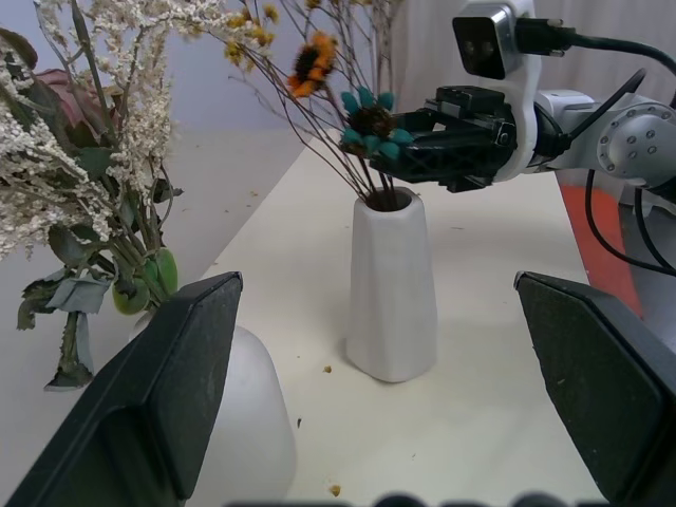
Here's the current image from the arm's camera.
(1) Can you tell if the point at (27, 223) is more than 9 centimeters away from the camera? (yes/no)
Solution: yes
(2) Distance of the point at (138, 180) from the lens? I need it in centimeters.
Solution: 17.3 centimeters
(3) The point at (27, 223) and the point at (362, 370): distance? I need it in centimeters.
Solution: 24.3 centimeters
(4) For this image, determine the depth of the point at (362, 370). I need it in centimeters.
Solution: 32.4 centimeters
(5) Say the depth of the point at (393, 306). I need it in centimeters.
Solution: 27.9 centimeters
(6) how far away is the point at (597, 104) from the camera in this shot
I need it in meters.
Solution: 0.299 meters
